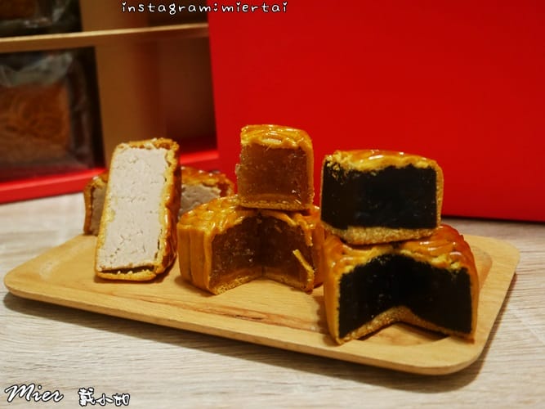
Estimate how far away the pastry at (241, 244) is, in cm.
42.0
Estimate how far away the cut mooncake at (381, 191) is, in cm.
37.9
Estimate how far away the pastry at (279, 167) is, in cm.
43.0
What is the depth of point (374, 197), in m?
0.361
